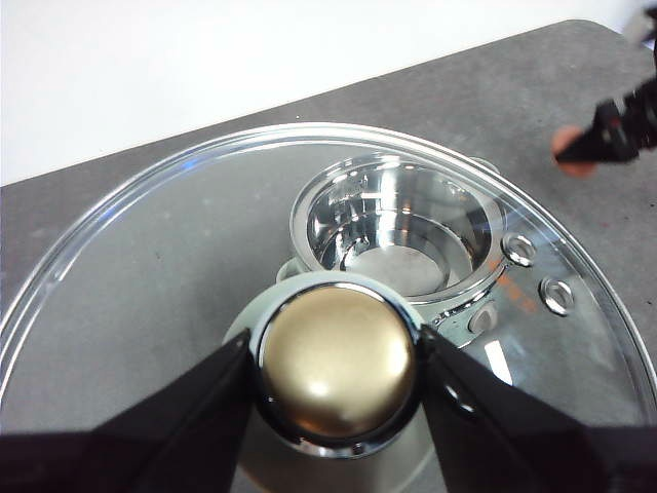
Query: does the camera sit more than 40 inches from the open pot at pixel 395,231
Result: No
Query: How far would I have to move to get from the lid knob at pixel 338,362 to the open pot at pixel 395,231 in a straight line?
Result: 16.2 inches
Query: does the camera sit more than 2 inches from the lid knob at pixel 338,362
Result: Yes
